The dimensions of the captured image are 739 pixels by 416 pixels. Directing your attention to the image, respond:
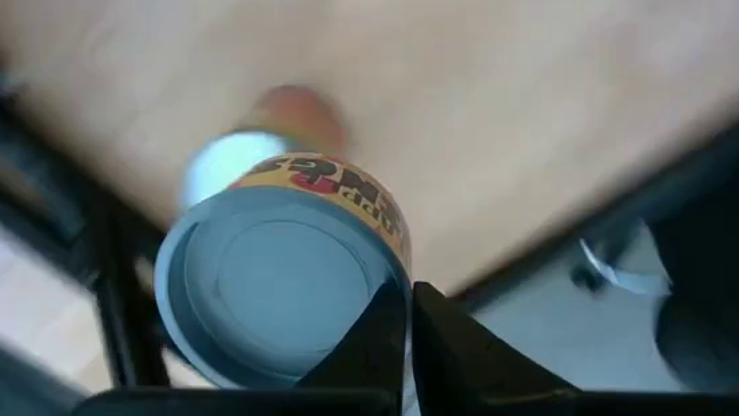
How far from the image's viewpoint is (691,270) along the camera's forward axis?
0.326m

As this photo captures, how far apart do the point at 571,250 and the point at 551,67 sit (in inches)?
5.42

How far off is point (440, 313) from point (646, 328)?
35.4 cm

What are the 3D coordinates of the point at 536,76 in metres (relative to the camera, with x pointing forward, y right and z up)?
(0.262, 0.100, 0.078)

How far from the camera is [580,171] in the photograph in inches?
11.55

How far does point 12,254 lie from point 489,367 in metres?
0.379

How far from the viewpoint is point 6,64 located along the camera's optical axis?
0.842 ft

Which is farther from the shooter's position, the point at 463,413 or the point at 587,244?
the point at 587,244

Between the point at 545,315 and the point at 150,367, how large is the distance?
291 millimetres

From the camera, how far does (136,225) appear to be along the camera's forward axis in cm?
29.8

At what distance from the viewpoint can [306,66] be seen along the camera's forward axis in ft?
0.849

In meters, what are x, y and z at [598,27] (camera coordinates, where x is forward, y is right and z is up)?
(0.250, 0.130, 0.102)

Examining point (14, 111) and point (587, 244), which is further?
point (587, 244)

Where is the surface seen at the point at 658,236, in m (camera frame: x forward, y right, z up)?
(0.313, 0.209, -0.020)

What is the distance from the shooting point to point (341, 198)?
10.1 cm

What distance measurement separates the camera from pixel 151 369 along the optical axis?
231 millimetres

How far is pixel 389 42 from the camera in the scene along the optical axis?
0.253 meters

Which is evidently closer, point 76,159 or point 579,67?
point 579,67

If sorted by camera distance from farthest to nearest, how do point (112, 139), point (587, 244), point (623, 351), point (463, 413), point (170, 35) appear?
point (623, 351) > point (587, 244) > point (112, 139) > point (170, 35) > point (463, 413)

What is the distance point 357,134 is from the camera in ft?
0.915

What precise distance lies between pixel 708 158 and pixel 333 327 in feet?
0.972

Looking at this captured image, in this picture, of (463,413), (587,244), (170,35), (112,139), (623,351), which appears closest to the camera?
(463,413)

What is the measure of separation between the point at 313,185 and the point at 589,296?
31.6cm
